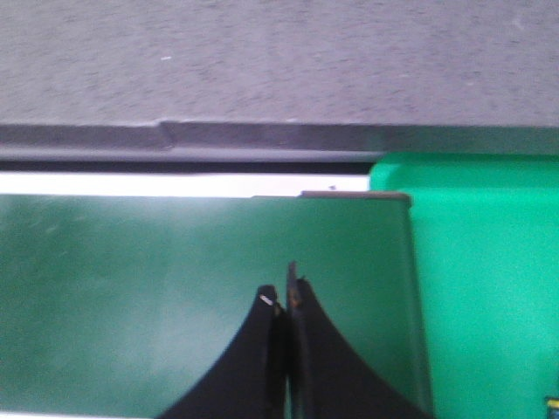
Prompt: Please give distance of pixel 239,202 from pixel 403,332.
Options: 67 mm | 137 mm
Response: 137 mm

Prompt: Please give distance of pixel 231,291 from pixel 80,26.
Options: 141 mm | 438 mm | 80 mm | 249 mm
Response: 249 mm

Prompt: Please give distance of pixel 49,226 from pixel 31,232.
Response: 12 mm

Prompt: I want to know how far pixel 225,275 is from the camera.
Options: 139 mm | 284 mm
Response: 284 mm

